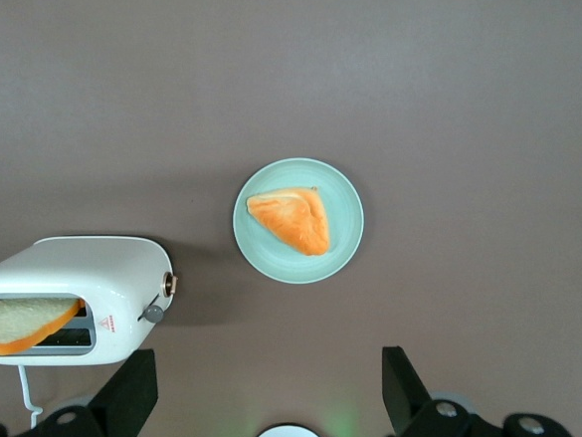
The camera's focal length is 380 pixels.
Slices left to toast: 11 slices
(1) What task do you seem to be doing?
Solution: Making toast
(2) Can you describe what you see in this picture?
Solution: A white toaster with a slice of bread in it sits on a grey-brown surface near a light teal plate holding a piece of bread, with black gripper parts at the bottom edge.
(3) Which of these is closer to the viewer: the toaster @ (75, 283) or the plate @ (347, 247)?
Solution: Comparing the toaster @ (75, 283) with the plate @ (347, 247), the nearer to the camera is the toaster.
(4) is pixel (326, 131) further away than 26 cm from cam
(yes/no)
Solution: Yes
(5) How far off is pixel (463, 285) from whoever took this picture in cm?
Solution: The camera depth at pixel (463, 285) is 64.1 cm.
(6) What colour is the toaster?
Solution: The toaster is white.
(7) Now find how far the plate @ (347, 247) is from the toaster @ (75, 283). (in cm)
Solution: The toaster @ (75, 283) and the plate @ (347, 247) are 38.3 cm apart.
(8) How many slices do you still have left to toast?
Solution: There are 11 slices left to toast.
